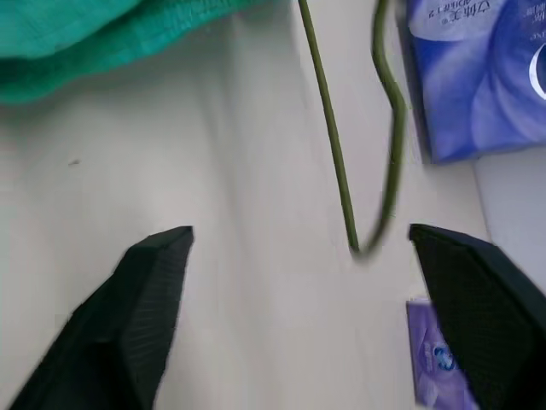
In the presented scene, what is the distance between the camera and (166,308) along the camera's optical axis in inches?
3.07

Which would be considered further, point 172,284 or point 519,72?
point 519,72

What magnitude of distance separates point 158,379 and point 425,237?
76mm

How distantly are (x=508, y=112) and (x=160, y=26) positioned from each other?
0.44m

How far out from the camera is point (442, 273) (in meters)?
0.08

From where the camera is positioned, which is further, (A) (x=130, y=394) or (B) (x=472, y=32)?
(B) (x=472, y=32)

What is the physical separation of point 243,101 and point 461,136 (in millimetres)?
335

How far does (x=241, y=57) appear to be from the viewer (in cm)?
24.7

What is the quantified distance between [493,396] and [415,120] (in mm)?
465

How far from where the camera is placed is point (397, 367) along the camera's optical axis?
377 millimetres

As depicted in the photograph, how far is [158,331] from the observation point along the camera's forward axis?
0.237 feet

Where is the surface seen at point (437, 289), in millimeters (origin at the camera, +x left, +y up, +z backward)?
(-43, -22, -86)

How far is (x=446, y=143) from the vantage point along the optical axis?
0.45m

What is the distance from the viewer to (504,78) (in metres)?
0.42

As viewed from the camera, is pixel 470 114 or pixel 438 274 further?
pixel 470 114

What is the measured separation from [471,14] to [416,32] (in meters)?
0.07

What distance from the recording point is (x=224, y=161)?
0.23 metres

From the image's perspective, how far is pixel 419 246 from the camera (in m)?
0.10

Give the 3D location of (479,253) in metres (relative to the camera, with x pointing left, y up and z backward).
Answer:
(-0.045, -0.010, -0.072)

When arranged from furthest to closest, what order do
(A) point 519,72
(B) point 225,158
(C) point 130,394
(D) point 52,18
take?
1. (A) point 519,72
2. (B) point 225,158
3. (D) point 52,18
4. (C) point 130,394

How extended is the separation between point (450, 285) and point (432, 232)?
0.01 m

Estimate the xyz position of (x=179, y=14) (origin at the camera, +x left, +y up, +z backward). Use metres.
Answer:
(0.045, 0.095, -0.165)

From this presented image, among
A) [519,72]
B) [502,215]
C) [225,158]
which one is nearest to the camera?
[225,158]
